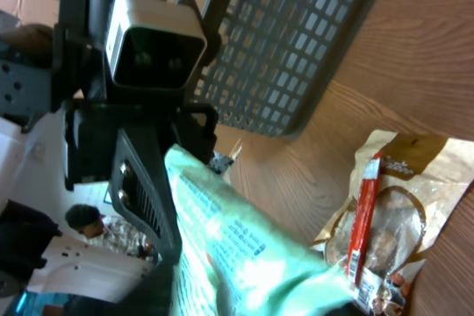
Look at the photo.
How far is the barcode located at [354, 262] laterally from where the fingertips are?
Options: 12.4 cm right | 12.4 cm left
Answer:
12.4 cm right
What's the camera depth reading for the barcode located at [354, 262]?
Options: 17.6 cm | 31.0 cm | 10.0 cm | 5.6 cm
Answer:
31.0 cm
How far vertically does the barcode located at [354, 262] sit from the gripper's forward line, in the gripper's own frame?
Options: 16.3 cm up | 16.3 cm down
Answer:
16.3 cm down
